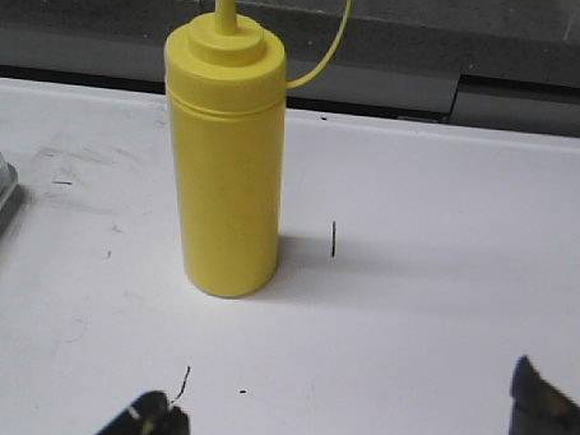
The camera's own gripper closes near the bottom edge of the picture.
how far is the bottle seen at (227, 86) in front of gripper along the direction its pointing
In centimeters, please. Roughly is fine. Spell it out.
twenty-two centimetres

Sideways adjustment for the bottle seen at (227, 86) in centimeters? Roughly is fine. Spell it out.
six centimetres to the left

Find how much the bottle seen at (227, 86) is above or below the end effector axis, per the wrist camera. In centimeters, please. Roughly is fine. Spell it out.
four centimetres up

